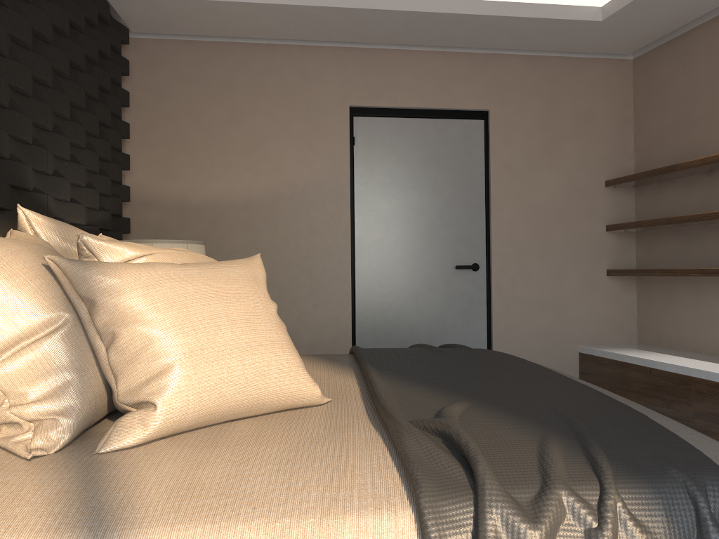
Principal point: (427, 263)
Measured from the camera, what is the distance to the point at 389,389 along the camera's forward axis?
1.57 m

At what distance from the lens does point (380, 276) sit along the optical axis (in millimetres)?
4342

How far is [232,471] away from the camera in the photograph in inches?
42.1

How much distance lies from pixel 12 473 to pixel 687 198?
3.96m

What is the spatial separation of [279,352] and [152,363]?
27 cm

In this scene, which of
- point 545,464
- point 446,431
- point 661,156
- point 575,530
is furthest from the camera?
point 661,156

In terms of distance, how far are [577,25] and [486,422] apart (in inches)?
132

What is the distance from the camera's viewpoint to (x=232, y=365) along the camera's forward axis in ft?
4.19

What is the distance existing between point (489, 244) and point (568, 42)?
149cm

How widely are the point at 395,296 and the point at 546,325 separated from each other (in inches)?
43.8

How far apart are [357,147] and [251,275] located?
116 inches

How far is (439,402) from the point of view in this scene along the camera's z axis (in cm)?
142

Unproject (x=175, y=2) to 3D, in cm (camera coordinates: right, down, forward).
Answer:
(-145, -150, 355)

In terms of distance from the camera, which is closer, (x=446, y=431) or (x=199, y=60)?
(x=446, y=431)

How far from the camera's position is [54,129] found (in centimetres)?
288

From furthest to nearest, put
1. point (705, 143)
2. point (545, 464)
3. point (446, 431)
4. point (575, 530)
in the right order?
point (705, 143)
point (446, 431)
point (545, 464)
point (575, 530)

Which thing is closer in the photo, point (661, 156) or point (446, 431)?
point (446, 431)

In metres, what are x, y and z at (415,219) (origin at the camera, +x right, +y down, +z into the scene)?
(-0.09, -0.31, 4.39)

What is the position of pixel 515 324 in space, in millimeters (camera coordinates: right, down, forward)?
(633, 439, 4430)

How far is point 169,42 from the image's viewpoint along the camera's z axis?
410cm

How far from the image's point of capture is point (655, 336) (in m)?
4.38

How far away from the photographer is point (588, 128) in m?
4.54

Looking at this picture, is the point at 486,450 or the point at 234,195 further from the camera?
the point at 234,195
